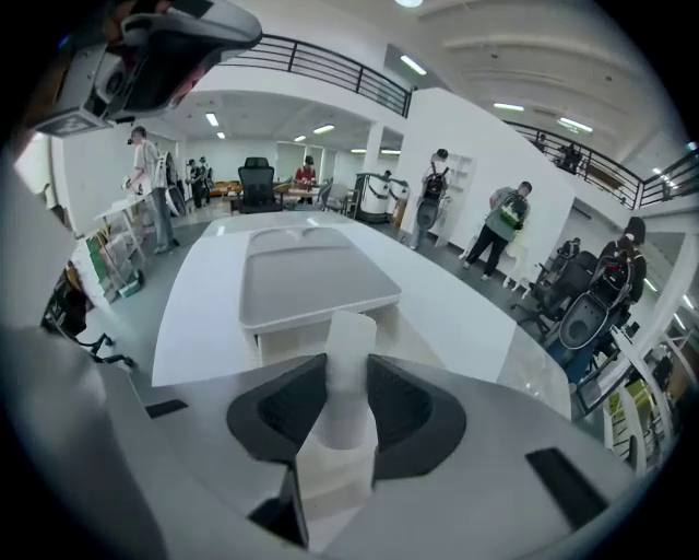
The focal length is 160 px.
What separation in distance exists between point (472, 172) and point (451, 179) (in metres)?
0.427

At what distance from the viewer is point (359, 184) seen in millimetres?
3187

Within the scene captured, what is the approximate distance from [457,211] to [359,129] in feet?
13.094

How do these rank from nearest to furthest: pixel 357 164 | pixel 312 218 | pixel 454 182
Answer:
pixel 312 218
pixel 454 182
pixel 357 164

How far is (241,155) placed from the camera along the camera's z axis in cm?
460.4

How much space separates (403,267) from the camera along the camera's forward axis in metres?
0.421

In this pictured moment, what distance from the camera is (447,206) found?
275.6 centimetres

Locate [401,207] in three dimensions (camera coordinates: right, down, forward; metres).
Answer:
(1.148, -1.573, 3.478)

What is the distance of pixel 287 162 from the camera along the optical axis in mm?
4933

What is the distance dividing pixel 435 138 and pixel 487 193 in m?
1.690

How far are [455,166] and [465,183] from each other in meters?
0.386

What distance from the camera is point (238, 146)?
4358 mm

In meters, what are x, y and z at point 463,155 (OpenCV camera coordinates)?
(2.163, -2.316, 2.365)

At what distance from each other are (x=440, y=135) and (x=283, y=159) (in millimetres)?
4962

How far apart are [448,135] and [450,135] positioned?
0.174 feet

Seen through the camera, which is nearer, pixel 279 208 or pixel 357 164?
pixel 279 208

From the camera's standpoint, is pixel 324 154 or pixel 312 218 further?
pixel 324 154

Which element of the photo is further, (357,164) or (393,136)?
(357,164)

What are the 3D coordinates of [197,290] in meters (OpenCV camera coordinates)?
(-0.293, 0.026, 0.248)

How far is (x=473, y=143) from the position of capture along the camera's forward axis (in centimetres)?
216.5

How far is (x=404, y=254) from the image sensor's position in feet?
1.644

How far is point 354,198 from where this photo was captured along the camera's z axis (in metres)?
3.180

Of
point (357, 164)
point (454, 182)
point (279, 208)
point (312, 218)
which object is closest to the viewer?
point (312, 218)
